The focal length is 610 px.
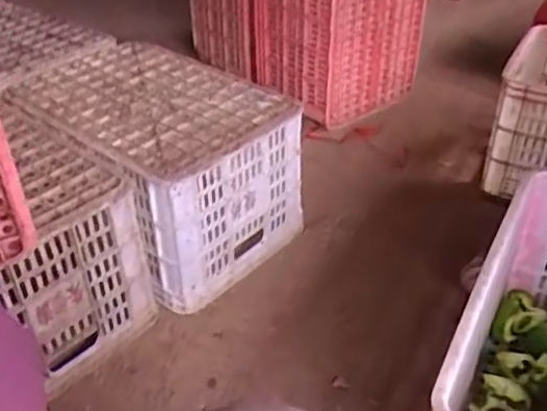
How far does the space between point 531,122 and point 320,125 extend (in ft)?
1.933

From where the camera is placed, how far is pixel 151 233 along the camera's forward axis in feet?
3.399

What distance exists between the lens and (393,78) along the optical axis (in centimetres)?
164.0

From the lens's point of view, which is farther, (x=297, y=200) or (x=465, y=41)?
(x=465, y=41)

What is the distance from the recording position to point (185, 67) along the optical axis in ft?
4.135

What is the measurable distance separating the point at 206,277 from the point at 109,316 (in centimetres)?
18.2

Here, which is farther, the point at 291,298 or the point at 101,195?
the point at 291,298

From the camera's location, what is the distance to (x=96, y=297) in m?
0.965

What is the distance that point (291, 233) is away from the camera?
1.248m

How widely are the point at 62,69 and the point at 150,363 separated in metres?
0.653

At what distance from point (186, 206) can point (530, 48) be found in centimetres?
75.0

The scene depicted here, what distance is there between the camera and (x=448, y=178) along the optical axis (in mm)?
1377

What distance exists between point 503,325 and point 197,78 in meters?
0.741

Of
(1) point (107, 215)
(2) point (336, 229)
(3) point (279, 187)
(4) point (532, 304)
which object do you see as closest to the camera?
(1) point (107, 215)

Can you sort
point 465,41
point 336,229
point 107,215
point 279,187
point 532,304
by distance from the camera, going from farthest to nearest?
point 465,41 → point 336,229 → point 279,187 → point 532,304 → point 107,215

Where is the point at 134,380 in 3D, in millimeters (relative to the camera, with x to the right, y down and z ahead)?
(-226, 285, 1000)

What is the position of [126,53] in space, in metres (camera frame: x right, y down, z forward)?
(-0.321, -0.331, 1.332)

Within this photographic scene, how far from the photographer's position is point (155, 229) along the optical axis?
1014mm

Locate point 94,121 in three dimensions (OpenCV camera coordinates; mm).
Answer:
(-323, -152, 1101)

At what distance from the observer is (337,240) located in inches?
54.21

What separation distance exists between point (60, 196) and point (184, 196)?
18.9 centimetres

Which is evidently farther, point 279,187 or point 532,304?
point 279,187

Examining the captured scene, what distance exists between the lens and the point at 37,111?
1.115 m
